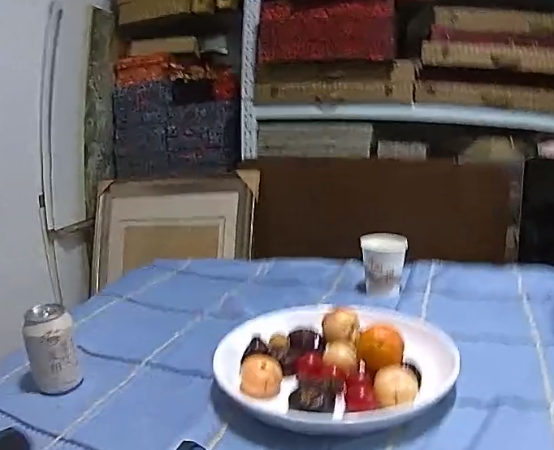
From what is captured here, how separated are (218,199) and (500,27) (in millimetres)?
1094

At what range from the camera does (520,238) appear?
1.386 metres

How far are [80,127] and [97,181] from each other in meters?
0.233

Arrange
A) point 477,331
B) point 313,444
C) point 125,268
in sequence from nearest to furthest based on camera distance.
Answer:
1. point 313,444
2. point 477,331
3. point 125,268

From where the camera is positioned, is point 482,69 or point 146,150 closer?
point 482,69

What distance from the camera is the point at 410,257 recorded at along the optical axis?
5.094 ft

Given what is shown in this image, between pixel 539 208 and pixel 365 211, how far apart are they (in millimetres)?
551

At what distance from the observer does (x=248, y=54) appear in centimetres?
166.2

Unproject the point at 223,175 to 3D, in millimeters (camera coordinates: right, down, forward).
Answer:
(-185, -170, 1699)

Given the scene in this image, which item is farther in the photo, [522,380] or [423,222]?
[423,222]

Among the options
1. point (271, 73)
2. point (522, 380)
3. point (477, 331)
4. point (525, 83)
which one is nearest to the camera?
point (522, 380)

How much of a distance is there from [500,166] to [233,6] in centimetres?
111.0

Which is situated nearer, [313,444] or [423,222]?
[313,444]

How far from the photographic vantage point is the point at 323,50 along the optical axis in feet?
4.889

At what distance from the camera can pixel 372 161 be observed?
62.40 inches

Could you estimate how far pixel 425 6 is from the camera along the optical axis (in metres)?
1.516

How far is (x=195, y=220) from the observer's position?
171.3 cm

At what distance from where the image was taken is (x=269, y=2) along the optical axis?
1528mm

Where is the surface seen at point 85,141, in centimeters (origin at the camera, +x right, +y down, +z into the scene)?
(-75.2, -33.4, 182.8)

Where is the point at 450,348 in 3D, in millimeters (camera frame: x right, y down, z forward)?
(182, 131, 496)

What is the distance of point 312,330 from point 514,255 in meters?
1.120

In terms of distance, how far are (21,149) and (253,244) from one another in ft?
2.941

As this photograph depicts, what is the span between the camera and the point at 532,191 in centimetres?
135.3
